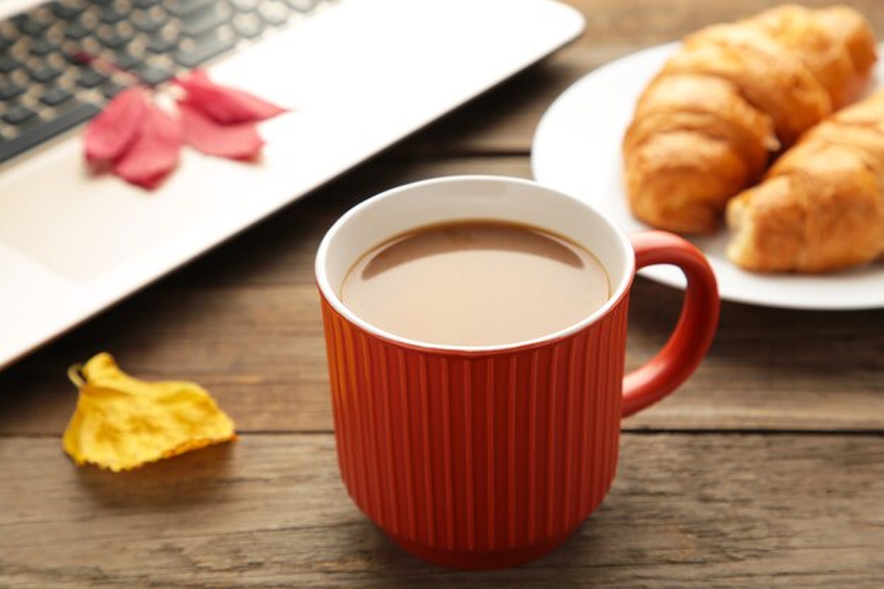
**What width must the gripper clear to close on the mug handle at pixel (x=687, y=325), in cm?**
2.8 cm

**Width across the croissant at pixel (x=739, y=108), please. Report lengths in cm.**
5.3 cm

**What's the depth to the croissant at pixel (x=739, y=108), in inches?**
24.7 in

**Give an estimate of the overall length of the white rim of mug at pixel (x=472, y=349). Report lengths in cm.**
8.3 cm

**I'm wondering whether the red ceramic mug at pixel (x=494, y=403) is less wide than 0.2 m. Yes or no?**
yes

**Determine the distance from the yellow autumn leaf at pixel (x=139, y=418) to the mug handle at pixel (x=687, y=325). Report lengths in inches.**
6.8 in

